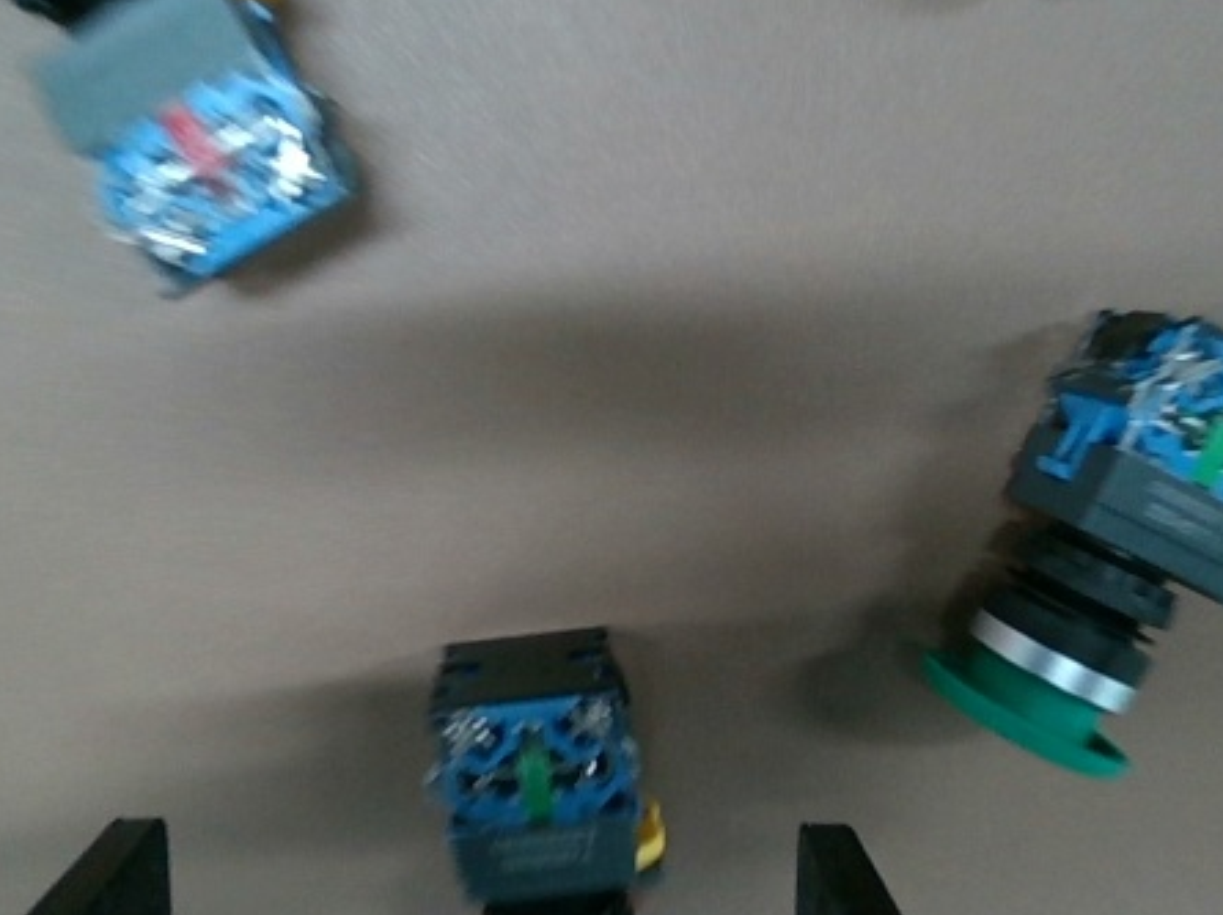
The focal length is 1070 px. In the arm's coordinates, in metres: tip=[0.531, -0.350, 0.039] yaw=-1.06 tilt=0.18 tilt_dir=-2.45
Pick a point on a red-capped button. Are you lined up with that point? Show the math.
Red-capped button: pixel (548, 831)
Where the gripper would land: (489, 760)
Error right in the image ≈ 0.010 m
Error up in the image ≈ -0.013 m
Image right, in the arm's axes = (cos(yaw), sin(yaw)) = (cos(-1.06), sin(-1.06)) = (0.489, -0.872)
Image up, in the arm's axes = (-sin(yaw), cos(yaw)) = (0.872, 0.489)
Move = error right × image right + error up × image up = 0.010 × (0.489, -0.872) + (-0.013) × (0.872, 0.489) = (-0.006, -0.015) m
New position = tip + move = (0.531, -0.350) + (-0.006, -0.015) = (0.525, -0.365) m
Length of the move = √((-0.006)² + (-0.015)²) = 0.016 m
Lined up (within 0.02 m)? 0.016 < 0.02, so yes
